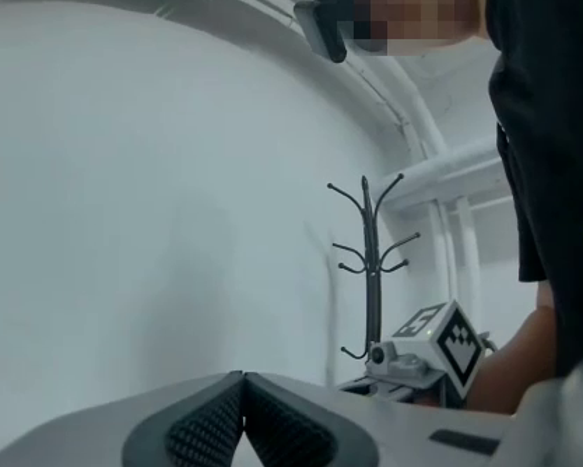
1. How far away does the point at (225, 318) sit from the point where this was shot in millimetres? A rough figure will do. Don't use digits.
six hundred seventeen millimetres
2. Under 1800 millimetres from the camera, the point at (283, 211)? Answer yes or no.
yes
3. What's the camera depth reading for the point at (322, 203) in millimetres? A rough figure will do. Don't use digits.
one thousand eighty-eight millimetres
4. Depth to the point at (322, 315), please. (Unit: millimetres) A rough figure will do. Don't use digits.
nine hundred seven millimetres
5. Is it the case that the point at (358, 206) lies farther from the camera than the point at (183, 210)? Answer yes or no.
yes
6. What depth does the camera see the point at (204, 260) at in millimetres? A rough figure will do. Don't use digits.
six hundred twenty-three millimetres
